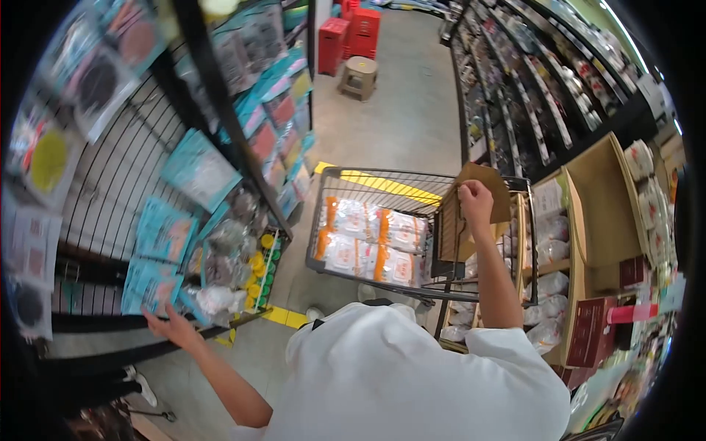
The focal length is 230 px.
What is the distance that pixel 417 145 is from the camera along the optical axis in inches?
80.37

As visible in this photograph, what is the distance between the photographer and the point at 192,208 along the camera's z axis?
0.513m

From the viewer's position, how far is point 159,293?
356 mm

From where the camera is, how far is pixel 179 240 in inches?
16.87

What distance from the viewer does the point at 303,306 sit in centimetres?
125.2

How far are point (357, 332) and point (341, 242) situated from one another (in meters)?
0.530

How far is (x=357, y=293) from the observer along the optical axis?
128.2cm

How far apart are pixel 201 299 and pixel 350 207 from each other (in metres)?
0.668

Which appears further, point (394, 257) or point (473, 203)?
point (394, 257)

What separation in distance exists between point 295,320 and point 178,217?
102.3 centimetres

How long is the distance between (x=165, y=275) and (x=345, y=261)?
0.639 m

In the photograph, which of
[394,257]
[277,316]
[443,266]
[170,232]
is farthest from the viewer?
[277,316]

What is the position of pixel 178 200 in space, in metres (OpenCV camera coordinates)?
(-0.414, -0.045, 0.443)

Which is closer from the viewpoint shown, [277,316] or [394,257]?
[394,257]

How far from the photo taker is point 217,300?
0.521 metres

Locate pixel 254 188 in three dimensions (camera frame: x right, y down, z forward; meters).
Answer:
(-0.287, -0.095, 0.667)

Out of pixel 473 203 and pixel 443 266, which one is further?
pixel 443 266

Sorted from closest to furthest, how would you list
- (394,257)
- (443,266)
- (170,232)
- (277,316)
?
(170,232), (443,266), (394,257), (277,316)

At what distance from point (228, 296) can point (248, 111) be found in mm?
529

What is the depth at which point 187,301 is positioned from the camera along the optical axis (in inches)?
17.93

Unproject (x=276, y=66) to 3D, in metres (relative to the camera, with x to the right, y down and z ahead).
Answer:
(-0.222, -0.488, 0.575)

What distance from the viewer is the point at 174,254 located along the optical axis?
0.417 m

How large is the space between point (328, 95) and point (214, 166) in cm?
160.2
